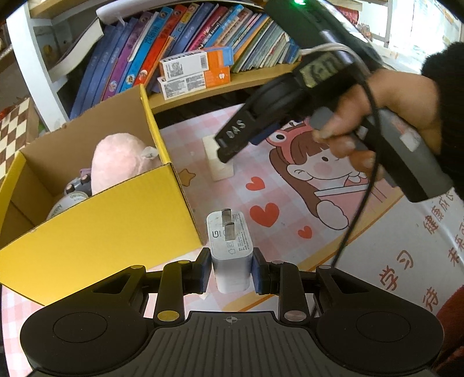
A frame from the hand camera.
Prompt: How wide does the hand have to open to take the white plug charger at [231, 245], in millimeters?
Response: The width of the white plug charger at [231, 245] is 25 millimetres.

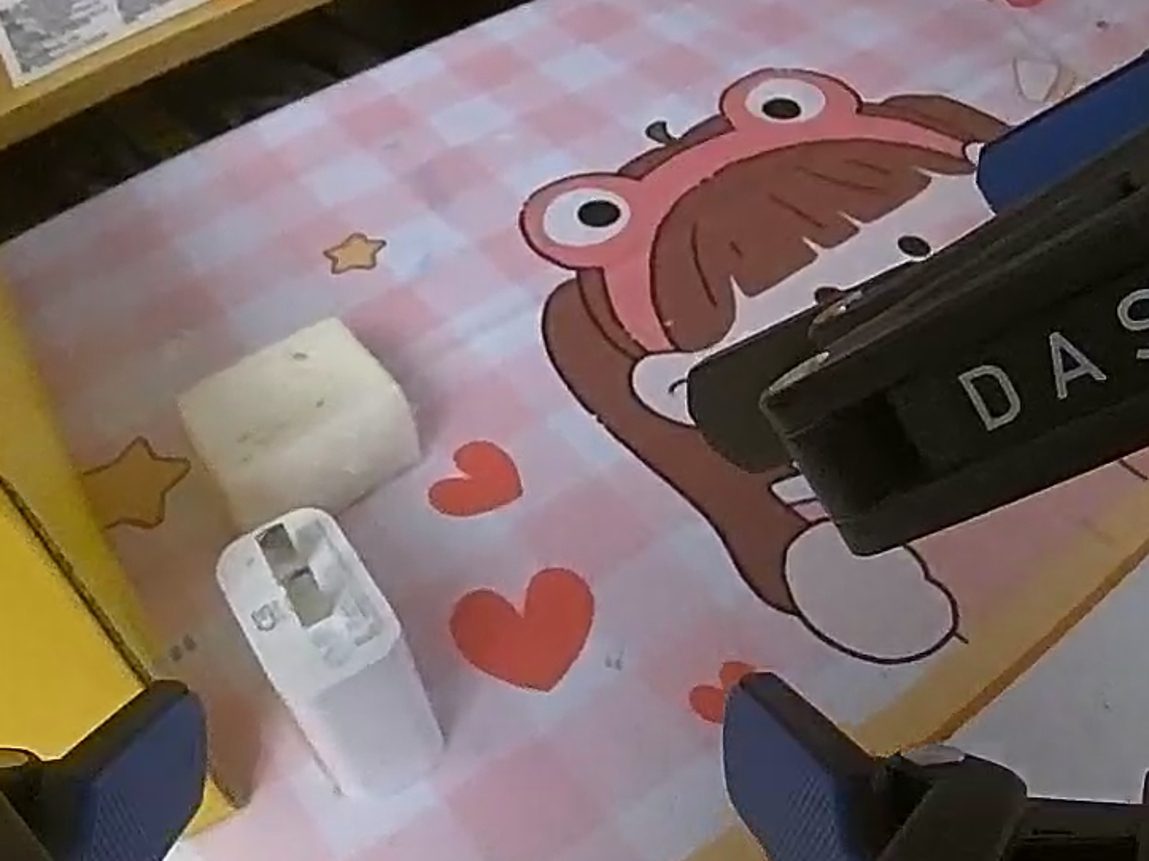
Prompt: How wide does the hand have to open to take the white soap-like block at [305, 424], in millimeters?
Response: The width of the white soap-like block at [305, 424] is 51 millimetres.

